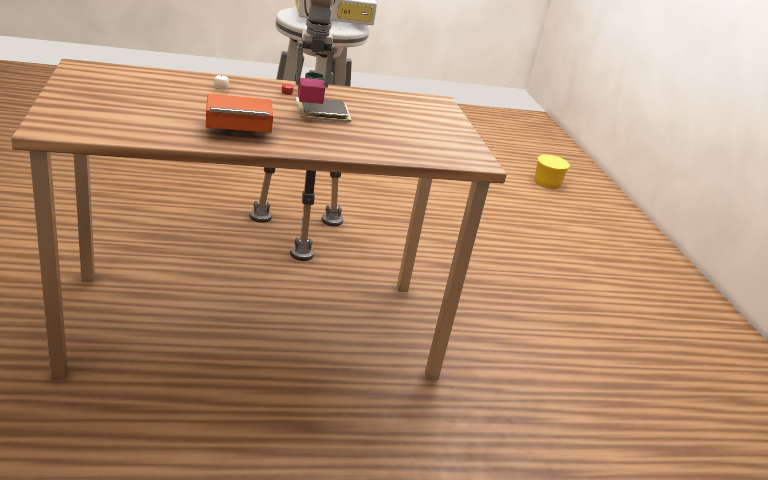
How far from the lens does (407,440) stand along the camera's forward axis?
2128mm

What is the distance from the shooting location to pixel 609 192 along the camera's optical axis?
3957 millimetres

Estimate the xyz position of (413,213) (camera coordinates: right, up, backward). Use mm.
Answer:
(108, 97, -2628)

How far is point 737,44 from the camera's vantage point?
3.165m

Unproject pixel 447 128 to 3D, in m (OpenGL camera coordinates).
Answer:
(0.194, 0.341, -2.198)

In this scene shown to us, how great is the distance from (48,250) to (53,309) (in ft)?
0.632

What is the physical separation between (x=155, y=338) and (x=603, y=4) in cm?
332.5

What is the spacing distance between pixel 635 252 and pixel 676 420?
3.777ft

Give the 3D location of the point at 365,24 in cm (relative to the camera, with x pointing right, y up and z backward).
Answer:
(-6.6, 76.6, -255.6)

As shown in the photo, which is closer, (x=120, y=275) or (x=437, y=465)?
(x=437, y=465)

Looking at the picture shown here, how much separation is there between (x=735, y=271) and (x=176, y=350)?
7.675 feet

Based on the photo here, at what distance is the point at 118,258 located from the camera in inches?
105.61

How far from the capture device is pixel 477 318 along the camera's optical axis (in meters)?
2.723

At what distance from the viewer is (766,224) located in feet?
9.676

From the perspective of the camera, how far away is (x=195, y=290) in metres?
2.590

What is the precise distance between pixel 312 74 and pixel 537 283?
134.1 cm

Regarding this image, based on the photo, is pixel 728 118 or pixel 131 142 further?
pixel 728 118

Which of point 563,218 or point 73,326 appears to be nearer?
point 73,326

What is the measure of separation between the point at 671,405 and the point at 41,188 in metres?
2.078

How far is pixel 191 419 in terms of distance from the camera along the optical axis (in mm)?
2063

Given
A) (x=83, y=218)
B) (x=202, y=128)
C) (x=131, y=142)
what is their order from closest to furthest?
(x=131, y=142)
(x=202, y=128)
(x=83, y=218)

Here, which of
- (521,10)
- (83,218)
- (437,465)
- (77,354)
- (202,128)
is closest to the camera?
(202,128)

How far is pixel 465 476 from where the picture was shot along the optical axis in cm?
204.5
